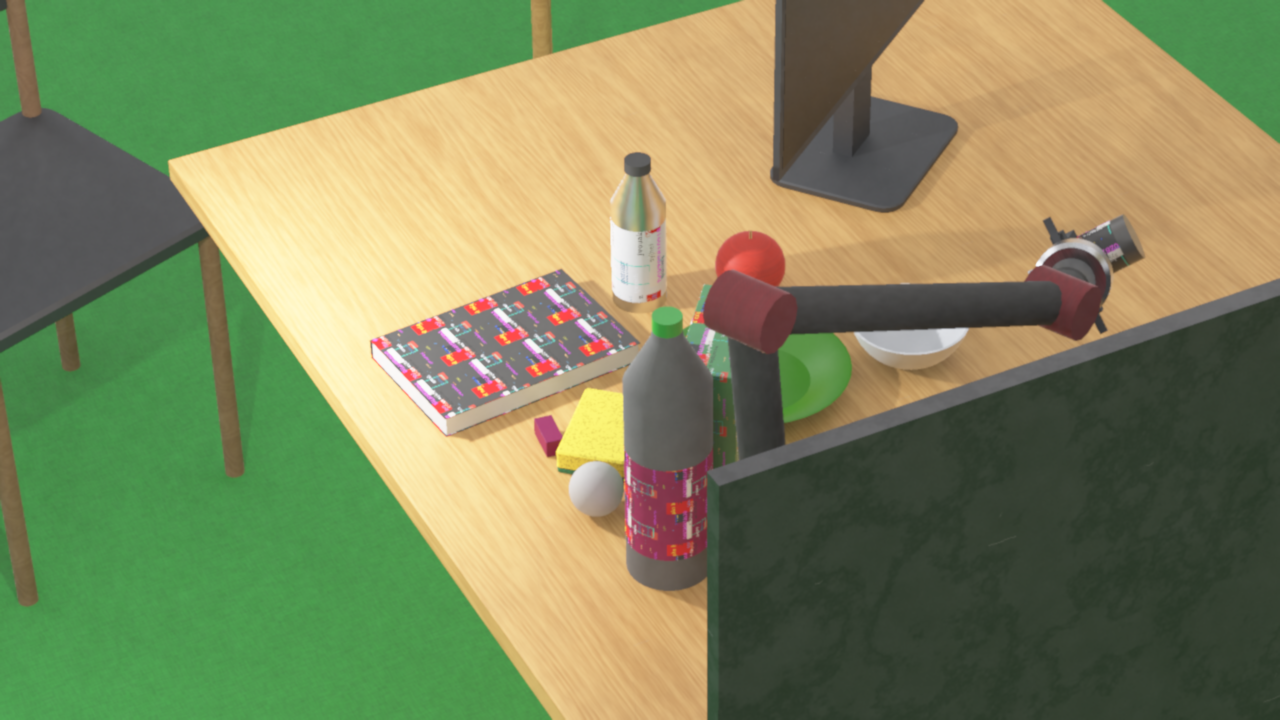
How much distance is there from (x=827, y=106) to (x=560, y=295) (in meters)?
0.38

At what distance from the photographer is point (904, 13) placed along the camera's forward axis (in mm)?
3739

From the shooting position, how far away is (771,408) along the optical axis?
268.6 centimetres

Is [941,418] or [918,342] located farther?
[918,342]

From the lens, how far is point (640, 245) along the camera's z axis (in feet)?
11.31

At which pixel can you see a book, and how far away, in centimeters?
(504, 351), 341.0 centimeters

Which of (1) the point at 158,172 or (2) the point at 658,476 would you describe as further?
(1) the point at 158,172

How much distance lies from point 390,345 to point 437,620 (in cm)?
95.7

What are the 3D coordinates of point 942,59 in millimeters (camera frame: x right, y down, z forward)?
(380, -378, 3924)

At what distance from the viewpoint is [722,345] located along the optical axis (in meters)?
3.11

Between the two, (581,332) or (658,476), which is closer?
(658,476)

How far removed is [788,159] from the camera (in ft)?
11.48

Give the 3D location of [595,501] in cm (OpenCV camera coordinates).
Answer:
(-4.5, 14.5, 318.9)

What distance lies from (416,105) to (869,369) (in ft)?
2.49

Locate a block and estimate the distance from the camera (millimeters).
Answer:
(548,434), 3300 millimeters

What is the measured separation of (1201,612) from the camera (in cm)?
281.3

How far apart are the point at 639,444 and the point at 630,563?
16.6 cm

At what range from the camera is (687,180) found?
12.190 feet

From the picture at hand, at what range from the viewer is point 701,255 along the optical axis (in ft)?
11.79
